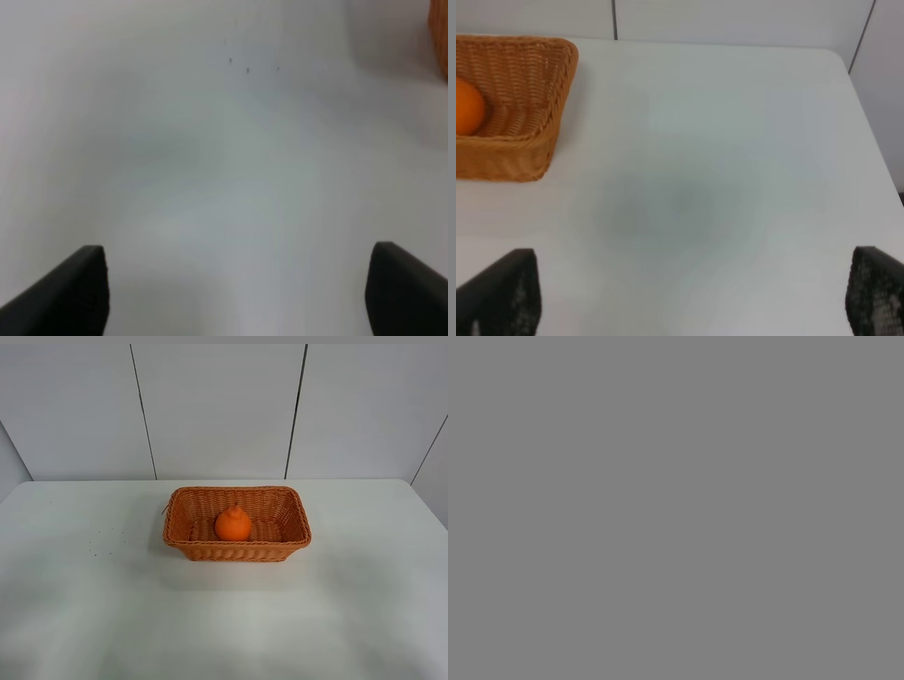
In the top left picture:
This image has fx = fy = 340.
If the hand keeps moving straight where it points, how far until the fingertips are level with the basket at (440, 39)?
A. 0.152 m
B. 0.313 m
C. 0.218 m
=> B. 0.313 m
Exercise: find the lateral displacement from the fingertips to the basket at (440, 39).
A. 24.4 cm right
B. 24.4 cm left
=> A. 24.4 cm right
